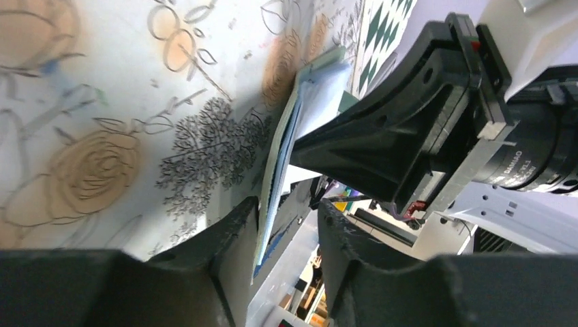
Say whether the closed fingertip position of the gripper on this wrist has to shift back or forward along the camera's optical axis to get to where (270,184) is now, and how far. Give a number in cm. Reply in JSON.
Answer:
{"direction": "forward", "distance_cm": 2.0}

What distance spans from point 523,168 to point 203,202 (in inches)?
6.30

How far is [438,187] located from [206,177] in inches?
4.82

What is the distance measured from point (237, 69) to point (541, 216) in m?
0.383

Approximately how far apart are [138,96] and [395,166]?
0.143 metres

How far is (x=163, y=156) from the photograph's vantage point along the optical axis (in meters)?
0.102

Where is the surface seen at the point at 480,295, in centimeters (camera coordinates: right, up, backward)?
(2.0, -1.4, -3.1)

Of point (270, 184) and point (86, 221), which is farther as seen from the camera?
point (270, 184)

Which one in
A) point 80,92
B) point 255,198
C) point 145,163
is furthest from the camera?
point 255,198

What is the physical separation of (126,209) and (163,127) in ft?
0.099

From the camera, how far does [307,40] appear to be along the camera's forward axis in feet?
0.556

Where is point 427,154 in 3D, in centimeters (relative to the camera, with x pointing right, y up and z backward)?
(7.2, 0.6, -15.3)

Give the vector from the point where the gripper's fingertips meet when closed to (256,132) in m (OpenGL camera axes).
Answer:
(-0.016, 0.037, -0.012)

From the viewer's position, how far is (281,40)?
143mm

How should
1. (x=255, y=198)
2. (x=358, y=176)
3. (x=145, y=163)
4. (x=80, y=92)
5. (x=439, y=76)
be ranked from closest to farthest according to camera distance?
(x=80, y=92), (x=145, y=163), (x=439, y=76), (x=255, y=198), (x=358, y=176)

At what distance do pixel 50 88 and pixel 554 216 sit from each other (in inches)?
17.50

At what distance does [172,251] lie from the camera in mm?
79

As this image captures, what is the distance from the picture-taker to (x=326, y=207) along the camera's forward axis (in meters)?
0.130

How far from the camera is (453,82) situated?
0.120 m

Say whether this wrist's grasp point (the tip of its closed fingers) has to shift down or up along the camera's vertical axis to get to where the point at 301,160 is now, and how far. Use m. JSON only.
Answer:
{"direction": "up", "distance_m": 0.023}

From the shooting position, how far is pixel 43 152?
0.065m

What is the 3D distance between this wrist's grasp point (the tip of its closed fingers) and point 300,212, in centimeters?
21.5

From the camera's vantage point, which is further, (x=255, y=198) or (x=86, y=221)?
(x=255, y=198)

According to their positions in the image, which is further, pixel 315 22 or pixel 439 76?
pixel 315 22

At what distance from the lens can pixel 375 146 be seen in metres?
0.172

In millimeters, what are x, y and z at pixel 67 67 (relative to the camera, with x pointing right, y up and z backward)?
(-48, 21, -62)

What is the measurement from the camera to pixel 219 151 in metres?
0.134
